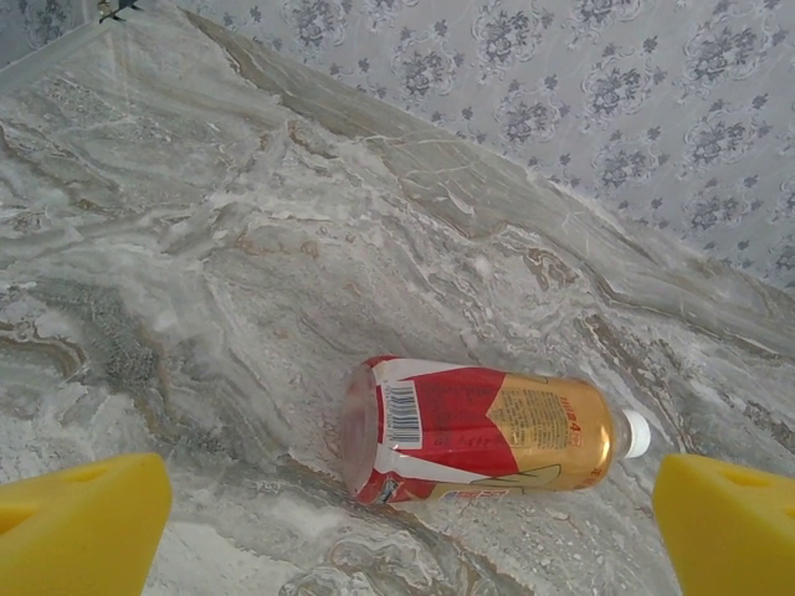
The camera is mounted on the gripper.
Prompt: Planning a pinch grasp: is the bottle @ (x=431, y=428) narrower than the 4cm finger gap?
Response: No

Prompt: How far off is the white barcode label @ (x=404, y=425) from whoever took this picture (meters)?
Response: Roughly 0.220m

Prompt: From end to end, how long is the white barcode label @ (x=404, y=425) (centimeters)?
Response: Roughly 3.1cm

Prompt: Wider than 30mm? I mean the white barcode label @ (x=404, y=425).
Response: No

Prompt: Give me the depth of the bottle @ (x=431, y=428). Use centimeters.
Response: Roughly 22.4cm

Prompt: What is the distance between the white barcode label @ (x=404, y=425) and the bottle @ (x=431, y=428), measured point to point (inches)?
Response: Roughly 0.5in

